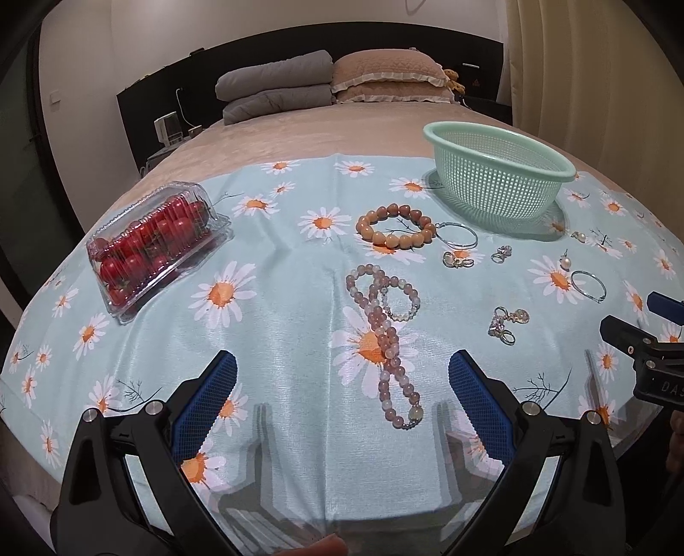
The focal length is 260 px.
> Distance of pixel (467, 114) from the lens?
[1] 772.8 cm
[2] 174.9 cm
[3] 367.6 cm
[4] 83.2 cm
[4] 83.2 cm
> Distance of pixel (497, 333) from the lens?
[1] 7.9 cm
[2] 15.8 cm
[2] 15.8 cm
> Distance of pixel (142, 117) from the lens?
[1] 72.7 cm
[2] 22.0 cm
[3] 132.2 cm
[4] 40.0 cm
[3] 132.2 cm
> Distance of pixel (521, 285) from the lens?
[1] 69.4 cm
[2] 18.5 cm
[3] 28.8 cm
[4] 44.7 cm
[2] 18.5 cm
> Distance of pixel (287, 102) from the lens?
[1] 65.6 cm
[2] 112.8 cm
[2] 112.8 cm
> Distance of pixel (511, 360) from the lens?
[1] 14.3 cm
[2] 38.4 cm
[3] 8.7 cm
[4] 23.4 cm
[1] 14.3 cm
